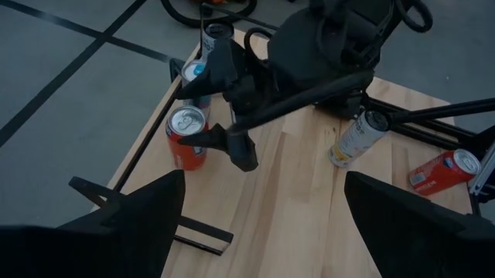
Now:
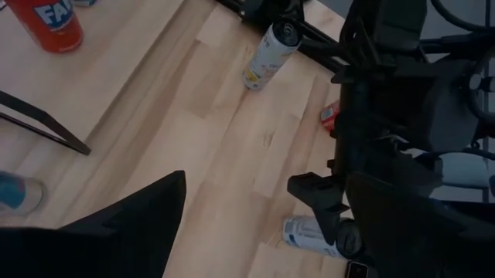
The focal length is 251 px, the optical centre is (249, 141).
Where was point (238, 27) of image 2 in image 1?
[312, 113]
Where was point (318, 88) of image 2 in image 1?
[397, 154]
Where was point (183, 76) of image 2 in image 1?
[281, 167]
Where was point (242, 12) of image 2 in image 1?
[316, 102]
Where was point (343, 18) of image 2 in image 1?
[398, 85]
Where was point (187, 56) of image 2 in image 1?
[279, 148]
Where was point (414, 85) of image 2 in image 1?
moved
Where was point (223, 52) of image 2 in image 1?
[307, 139]
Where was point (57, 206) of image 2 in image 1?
out of view
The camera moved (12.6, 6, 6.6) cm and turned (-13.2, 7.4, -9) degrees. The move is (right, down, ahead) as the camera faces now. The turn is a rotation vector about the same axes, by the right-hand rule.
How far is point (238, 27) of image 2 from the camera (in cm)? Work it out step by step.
Same point in image 1: (312, 113)
Lens distortion: small
With the camera's turn undone = (312, 113) rotated by (13.2, -7.4, 9) degrees = (289, 62)
Disparity in x = 289 - 238 = 51 px
Pixels from centre = 289 - 249 = 40 px
Depth = (focal length * move right - pixels from centre * move ahead) / disparity = (251 * 12.6 - 40 * 6.6) / 51 = (3162.6 - 264) / 51 = 2898.6 / 51 = 56.8 cm
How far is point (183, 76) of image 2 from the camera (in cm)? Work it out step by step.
Same point in image 1: (281, 167)
Lens distortion: small
With the camera's turn undone = (281, 167) rotated by (13.2, -7.4, 9) degrees = (249, 111)
Disparity in x = 249 - 183 = 66 px
Pixels from centre = 249 - 249 = 0 px
Depth = (focal length * move right - pixels from centre * move ahead) / disparity = (251 * 12.6 - 0 * 6.6) / 66 = (3162.6 - 0) / 66 = 3162.6 / 66 = 47.9 cm
